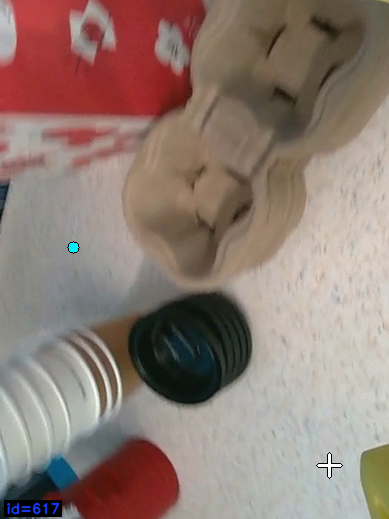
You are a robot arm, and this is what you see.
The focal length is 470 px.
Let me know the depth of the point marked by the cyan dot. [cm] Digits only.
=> 56.1
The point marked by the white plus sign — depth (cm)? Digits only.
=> 40.8
